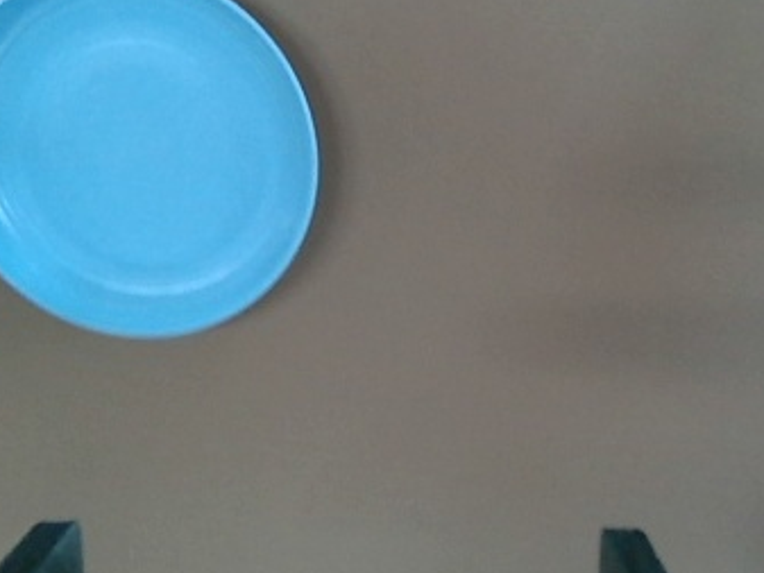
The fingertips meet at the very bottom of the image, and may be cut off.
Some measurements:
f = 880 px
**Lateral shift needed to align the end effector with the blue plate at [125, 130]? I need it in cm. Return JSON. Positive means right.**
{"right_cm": -13.7}

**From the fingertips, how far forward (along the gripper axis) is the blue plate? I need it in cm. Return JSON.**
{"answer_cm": 32.0}

